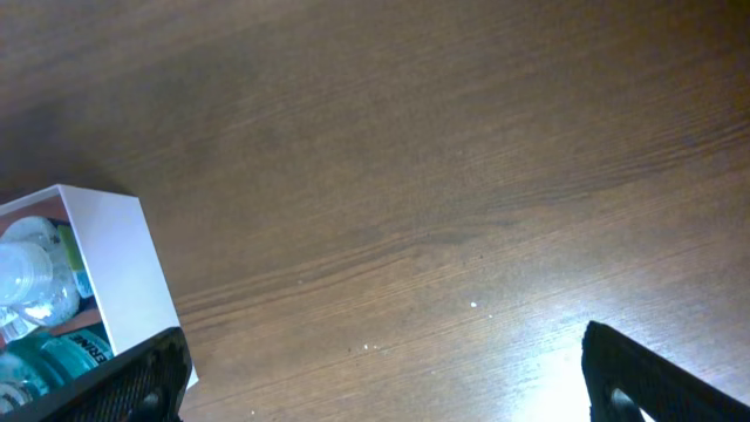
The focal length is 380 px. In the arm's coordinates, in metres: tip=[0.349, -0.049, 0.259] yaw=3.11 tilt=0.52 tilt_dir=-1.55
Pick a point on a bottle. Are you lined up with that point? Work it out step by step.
Bottle: at (45, 359)
Where the gripper would land: (381, 273)
Offset right in the picture ≈ -0.230 m
Offset up in the picture ≈ -0.054 m
Picture right, in the arm's axes = (cos(yaw), sin(yaw)) = (cos(3.11), sin(3.11)) = (-1.000, 0.032)
Picture up, in the arm's axes = (-sin(yaw), cos(yaw)) = (-0.032, -1.000)
Move = offset right * picture right + offset up * picture up = -0.230 * (-1.000, 0.032) + (-0.054) * (-0.032, -1.000) = (0.232, 0.047) m
Goal = tip + move = (0.349, -0.049) + (0.232, 0.047) = (0.581, -0.002) m
Length of the move = sqrt(0.232^2 + 0.047^2) = 0.237 m
Lined up (within 0.02 m)? 0.237 >= 0.02, so no
